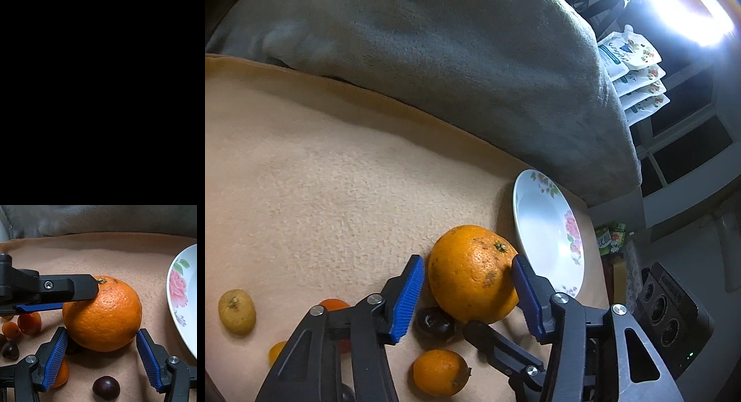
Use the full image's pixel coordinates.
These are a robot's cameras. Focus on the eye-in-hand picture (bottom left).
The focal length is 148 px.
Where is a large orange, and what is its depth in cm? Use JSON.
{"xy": [103, 313], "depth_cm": 10.3}
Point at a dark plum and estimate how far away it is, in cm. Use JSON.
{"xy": [106, 390], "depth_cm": 9.7}
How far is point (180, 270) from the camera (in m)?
0.142
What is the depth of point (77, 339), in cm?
11.1
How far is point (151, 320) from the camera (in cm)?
14.3
